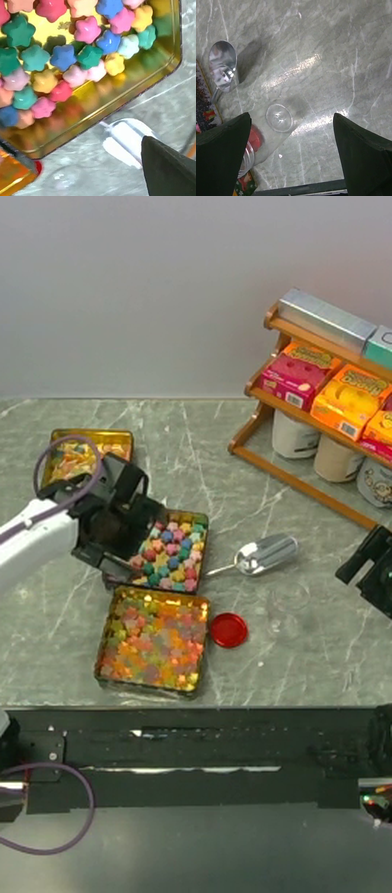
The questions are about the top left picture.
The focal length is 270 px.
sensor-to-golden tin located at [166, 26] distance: 237 mm
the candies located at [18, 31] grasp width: 22 mm
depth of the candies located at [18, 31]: 190 mm
